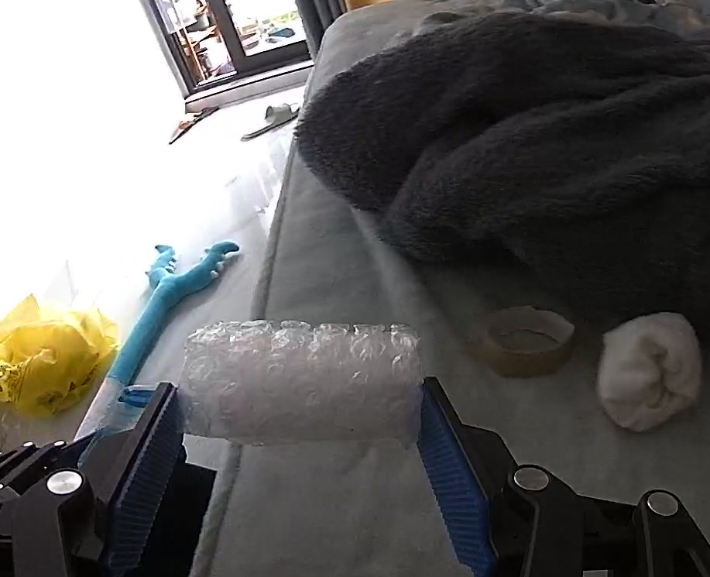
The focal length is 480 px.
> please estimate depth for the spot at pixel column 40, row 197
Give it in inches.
45
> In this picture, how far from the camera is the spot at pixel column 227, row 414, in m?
0.11
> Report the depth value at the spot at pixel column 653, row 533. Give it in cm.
6
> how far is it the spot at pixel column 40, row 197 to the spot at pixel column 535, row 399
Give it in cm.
139
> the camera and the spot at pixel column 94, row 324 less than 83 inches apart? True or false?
true
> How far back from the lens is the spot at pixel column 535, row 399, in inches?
10
